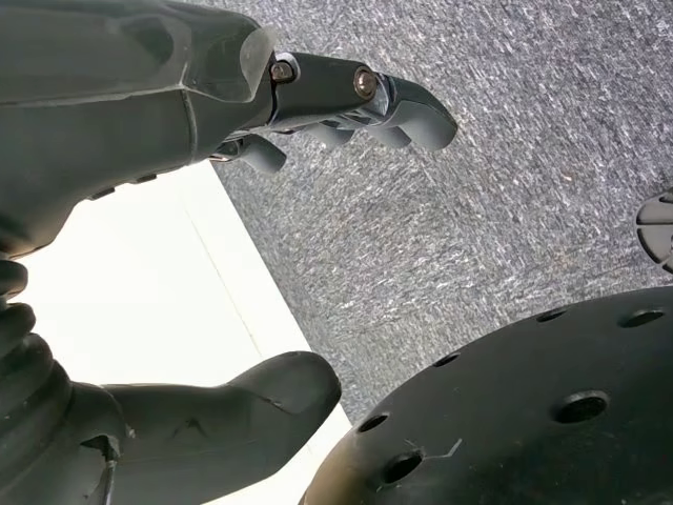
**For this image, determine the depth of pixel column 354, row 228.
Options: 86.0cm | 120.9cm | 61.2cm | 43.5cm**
86.0cm

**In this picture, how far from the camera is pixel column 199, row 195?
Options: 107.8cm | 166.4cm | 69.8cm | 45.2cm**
107.8cm

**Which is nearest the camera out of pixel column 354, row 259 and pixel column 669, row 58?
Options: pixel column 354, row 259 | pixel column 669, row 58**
pixel column 669, row 58

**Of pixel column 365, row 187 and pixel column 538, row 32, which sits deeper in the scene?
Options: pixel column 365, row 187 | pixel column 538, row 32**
pixel column 365, row 187

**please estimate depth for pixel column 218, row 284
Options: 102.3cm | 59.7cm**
102.3cm

